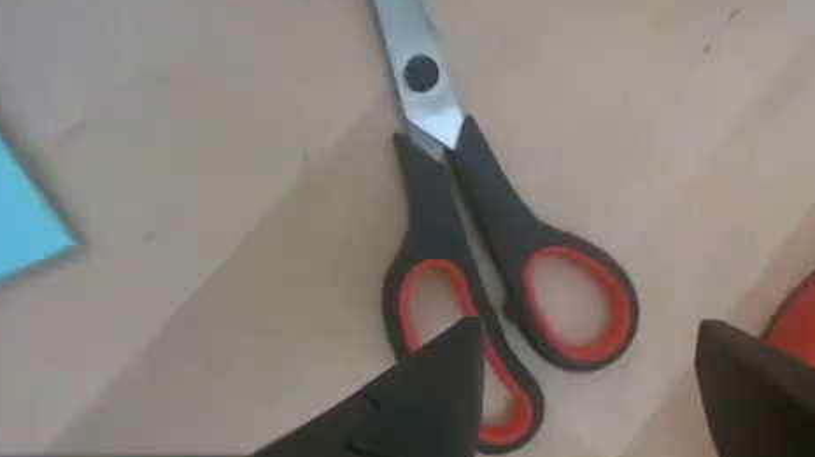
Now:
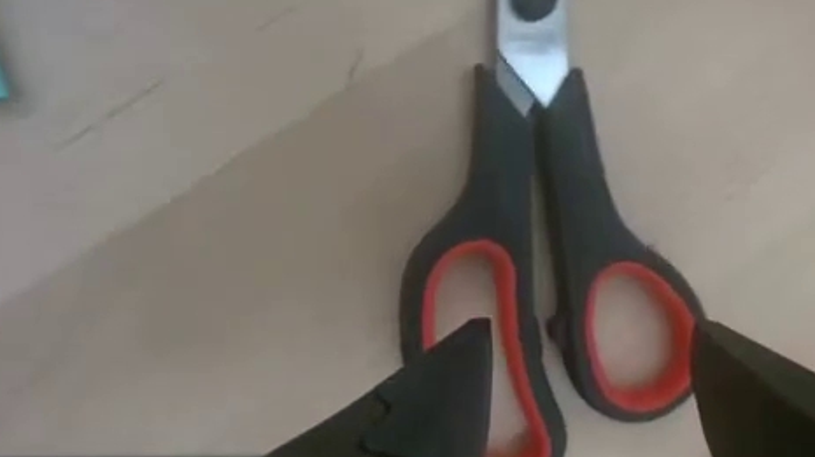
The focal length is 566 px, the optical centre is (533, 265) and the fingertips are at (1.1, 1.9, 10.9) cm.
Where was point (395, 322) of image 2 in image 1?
[383, 332]
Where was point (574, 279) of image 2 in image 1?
[510, 270]
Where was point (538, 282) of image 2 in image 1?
[486, 280]
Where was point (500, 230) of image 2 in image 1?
[443, 249]
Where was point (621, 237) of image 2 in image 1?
[540, 230]
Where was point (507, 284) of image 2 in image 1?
[461, 286]
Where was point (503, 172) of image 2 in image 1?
[435, 205]
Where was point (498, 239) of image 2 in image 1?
[443, 256]
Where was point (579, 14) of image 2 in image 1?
[461, 75]
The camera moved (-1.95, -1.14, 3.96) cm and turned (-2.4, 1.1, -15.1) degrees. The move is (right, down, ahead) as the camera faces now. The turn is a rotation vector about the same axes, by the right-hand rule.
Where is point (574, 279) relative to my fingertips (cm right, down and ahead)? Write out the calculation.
In image 1: (510, 270)
Lens distortion: small
Corrected for the turn = (510, 270) rotated by (2.4, -1.1, 15.1) degrees = (502, 239)
Shift in x = 502 - 574 = -72 px
Pixels from centre = 502 - 533 = -31 px
Depth = (focal length * move right - pixels from centre * move ahead) / shift = (566 * (-1.95) - (-31) * 3.96) / (-72) = (-1103.7 - (-122.76)) / (-72) = -980.94 / (-72) = 13.6 cm
Right of the camera = (x - centre x) * depth / focal length = (574 - 533) * 13.6 / 566 = 1.0 cm
Down from the camera = (y - centre y) * depth / focal length = (279 - 265) * 13.6 / 566 = 0.3 cm
Offset = (right, down, depth) - fingertips = (1.0, 0.3, 13.6) - (1.1, 1.9, 10.9) = (-0.1, -1.6, 2.7) cm
Would closing now pinch that exact spot? no
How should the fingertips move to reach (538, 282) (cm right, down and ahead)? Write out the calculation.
In image 1: (486, 280)
Lens distortion: small
Corrected for the turn = (486, 280) rotated by (2.4, -1.1, 15.1) degrees = (476, 242)
Shift in x = 476 - 538 = -62 px
Pixels from centre = 476 - 533 = -57 px
Depth = (focal length * move right - pixels from centre * move ahead) / shift = (566 * (-1.95) - (-57) * 3.96) / (-62) = (-1103.7 - (-225.72)) / (-62) = -877.98 / (-62) = 14.2 cm
Right of the camera = (x - centre x) * depth / focal length = (538 - 533) * 14.2 / 566 = 0.1 cm
Down from the camera = (y - centre y) * depth / focal length = (282 - 265) * 14.2 / 566 = 0.4 cm
Offset = (right, down, depth) - fingertips = (0.1, 0.4, 14.2) - (1.1, 1.9, 10.9) = (-1.0, -1.5, 3.3) cm
Would closing now pinch that exact spot? no
